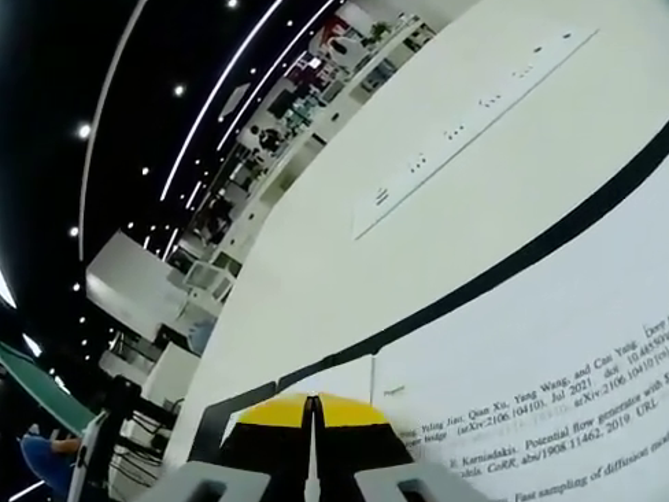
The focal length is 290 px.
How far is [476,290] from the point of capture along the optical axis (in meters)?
0.105

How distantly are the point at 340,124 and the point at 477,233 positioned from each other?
204.8 centimetres

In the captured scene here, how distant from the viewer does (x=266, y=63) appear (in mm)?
5203

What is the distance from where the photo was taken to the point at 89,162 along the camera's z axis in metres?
2.234

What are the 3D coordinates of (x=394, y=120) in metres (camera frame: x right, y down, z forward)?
(0.085, -0.181, 0.368)

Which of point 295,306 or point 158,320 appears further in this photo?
point 158,320

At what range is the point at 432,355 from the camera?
97 millimetres

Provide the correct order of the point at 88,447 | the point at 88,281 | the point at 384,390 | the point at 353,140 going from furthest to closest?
the point at 88,281
the point at 353,140
the point at 88,447
the point at 384,390

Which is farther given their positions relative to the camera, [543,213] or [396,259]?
[396,259]

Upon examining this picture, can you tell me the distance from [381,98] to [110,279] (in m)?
4.560

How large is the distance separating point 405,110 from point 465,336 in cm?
35.0

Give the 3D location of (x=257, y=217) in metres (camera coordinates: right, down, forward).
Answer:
(-0.671, -0.299, 2.461)

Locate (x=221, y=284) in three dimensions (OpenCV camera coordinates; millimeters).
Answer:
(-1235, 361, 2992)

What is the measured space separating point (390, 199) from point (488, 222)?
115 millimetres

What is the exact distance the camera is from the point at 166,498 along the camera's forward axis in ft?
0.118

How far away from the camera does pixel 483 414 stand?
6.6 centimetres

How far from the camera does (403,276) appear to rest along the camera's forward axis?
15.6 cm

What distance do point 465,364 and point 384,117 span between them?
0.423 metres

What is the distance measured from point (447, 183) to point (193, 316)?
13.432ft

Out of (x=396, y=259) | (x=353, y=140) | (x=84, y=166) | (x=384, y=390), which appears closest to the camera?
(x=384, y=390)

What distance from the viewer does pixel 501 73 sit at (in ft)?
0.615

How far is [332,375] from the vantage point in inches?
5.51

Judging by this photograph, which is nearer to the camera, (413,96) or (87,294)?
(413,96)
